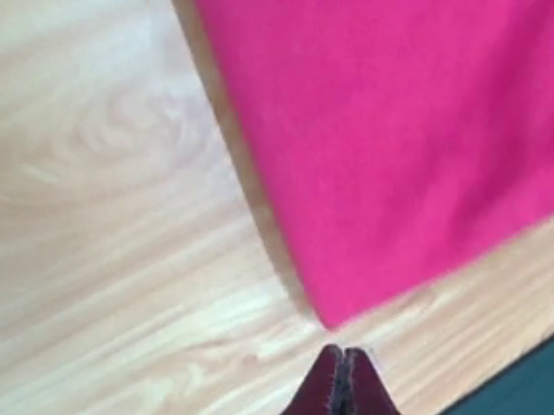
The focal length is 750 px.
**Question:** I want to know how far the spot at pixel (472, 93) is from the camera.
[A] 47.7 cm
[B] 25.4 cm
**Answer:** B

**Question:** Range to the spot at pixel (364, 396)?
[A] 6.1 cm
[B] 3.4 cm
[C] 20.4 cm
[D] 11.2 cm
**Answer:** D

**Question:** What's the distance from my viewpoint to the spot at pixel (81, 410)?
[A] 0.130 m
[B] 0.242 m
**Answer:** B

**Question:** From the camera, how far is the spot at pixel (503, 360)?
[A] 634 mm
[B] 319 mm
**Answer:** B

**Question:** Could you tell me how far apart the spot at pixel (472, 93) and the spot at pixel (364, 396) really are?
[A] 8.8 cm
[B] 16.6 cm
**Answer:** B

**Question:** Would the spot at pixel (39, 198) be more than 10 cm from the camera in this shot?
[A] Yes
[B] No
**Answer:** A

